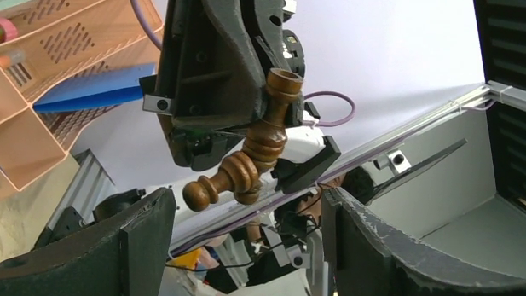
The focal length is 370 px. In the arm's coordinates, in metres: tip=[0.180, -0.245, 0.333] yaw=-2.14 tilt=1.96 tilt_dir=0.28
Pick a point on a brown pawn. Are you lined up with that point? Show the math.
Brown pawn: pixel (249, 161)
Going straight down, the gripper lands at: (252, 195)
Offset right in the picture ≈ -0.012 m
Offset up in the picture ≈ -0.007 m (measured in the arm's xy plane; from this camera angle, the point appears above the landing spot)
Picture right, in the arm's axes = (cos(yaw), sin(yaw)) = (cos(-2.14), sin(-2.14)) = (-0.539, -0.842)
Picture up, in the arm's axes = (-sin(yaw), cos(yaw)) = (0.842, -0.539)
Move = offset right * picture right + offset up * picture up = -0.012 * (-0.539, -0.842) + (-0.007) * (0.842, -0.539) = (0.001, 0.014) m
Goal = tip + move = (0.180, -0.245) + (0.001, 0.014) = (0.181, -0.231) m
Length of the move = sqrt(0.001^2 + 0.014^2) = 0.014 m
Lined up (within 0.02 m)? 0.014 < 0.02, so yes
